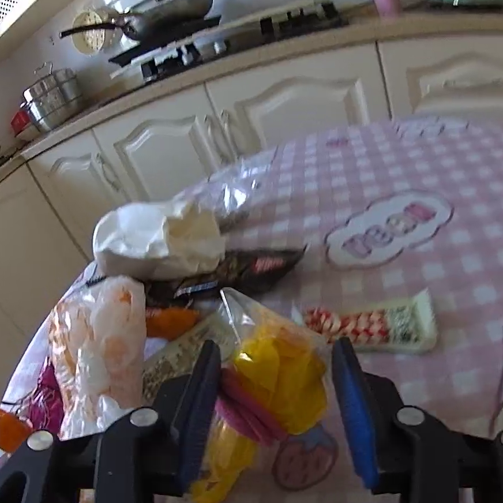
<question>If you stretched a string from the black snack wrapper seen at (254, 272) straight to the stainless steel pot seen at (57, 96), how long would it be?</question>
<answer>They're about 154.1 cm apart.</answer>
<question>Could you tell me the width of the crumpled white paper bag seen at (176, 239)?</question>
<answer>Best guess: 4.8 cm.</answer>
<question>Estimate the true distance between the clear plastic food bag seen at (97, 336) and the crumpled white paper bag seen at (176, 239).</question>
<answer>Somewhere around 7.6 cm.</answer>
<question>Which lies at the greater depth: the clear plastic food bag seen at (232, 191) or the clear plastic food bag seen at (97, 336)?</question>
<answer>Looks like the clear plastic food bag seen at (232, 191).</answer>
